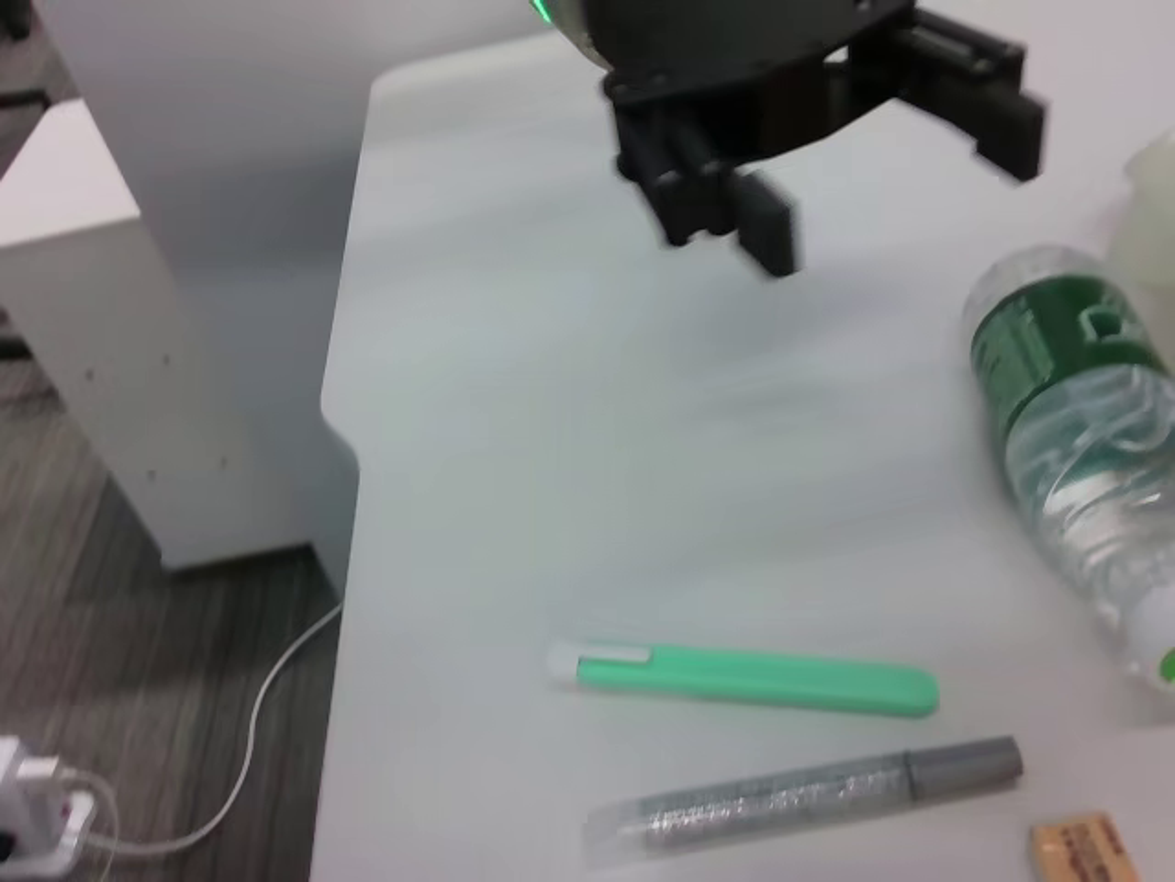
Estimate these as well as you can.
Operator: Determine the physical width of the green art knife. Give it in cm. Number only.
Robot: 1.7
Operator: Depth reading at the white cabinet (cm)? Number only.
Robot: 137.7
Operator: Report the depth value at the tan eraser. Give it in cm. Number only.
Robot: 30.0
